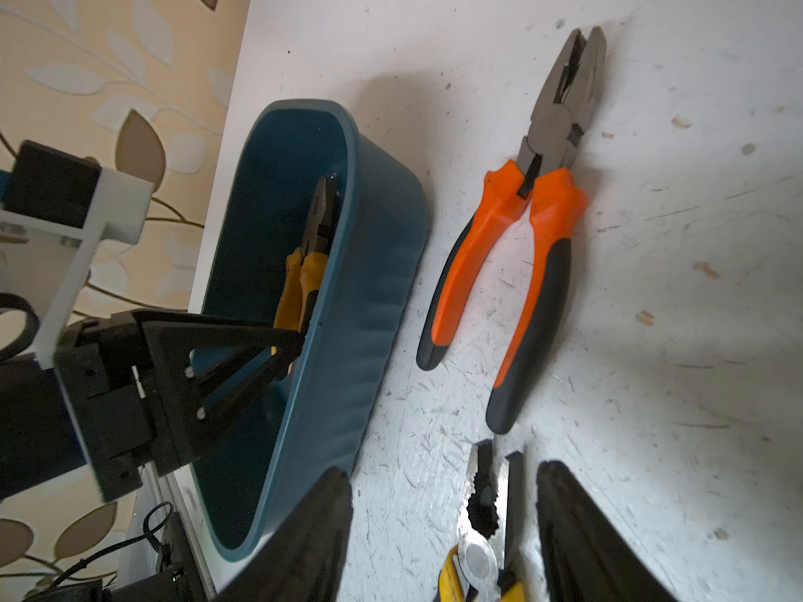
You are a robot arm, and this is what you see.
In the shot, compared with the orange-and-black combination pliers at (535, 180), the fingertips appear lower.
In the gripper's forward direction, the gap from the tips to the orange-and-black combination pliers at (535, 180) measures 9 cm.
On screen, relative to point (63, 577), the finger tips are higher.
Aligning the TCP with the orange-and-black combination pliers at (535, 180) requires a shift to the right.
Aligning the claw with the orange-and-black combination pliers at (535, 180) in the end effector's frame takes 4 cm right and 6 cm up.
